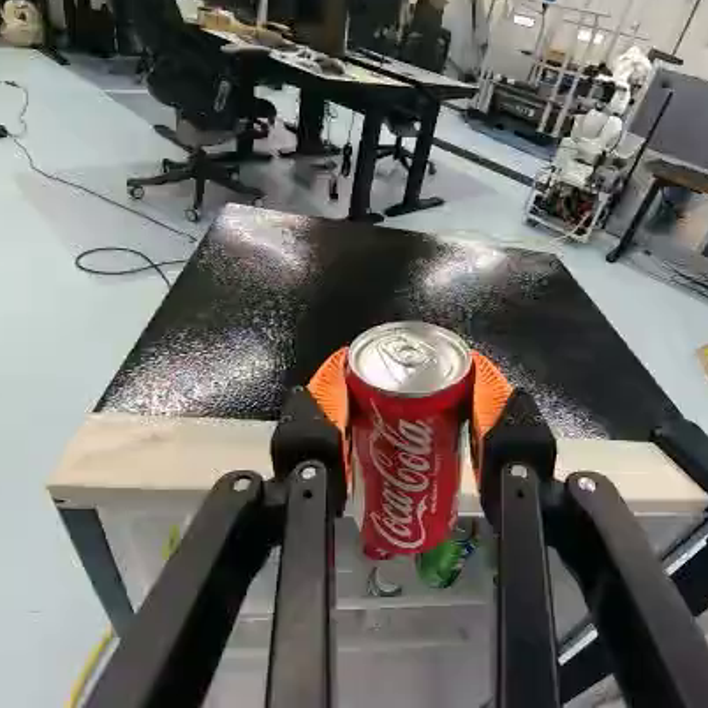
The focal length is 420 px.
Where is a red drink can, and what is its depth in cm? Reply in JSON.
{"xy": [407, 365], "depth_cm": 17.8}
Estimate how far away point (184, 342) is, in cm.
33.3
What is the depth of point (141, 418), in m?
0.27
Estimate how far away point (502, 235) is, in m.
2.79
